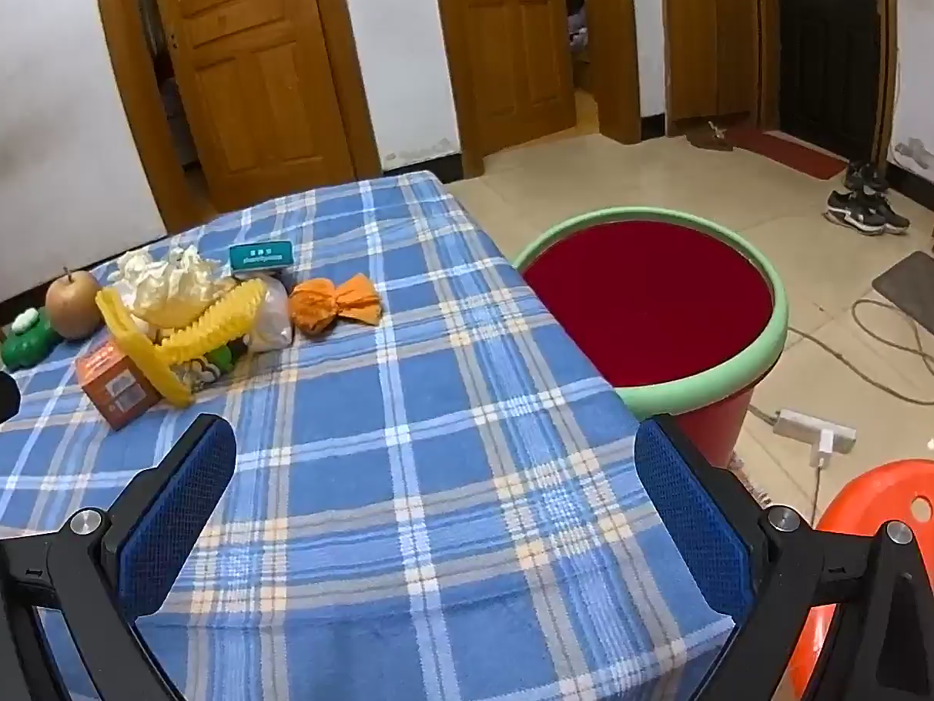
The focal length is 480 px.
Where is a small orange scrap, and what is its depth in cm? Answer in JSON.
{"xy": [315, 300], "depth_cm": 33.0}
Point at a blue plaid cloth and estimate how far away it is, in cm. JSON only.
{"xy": [434, 555], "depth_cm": 18.0}
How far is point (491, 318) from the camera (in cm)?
31.5
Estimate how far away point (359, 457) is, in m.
0.232
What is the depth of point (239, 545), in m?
0.189
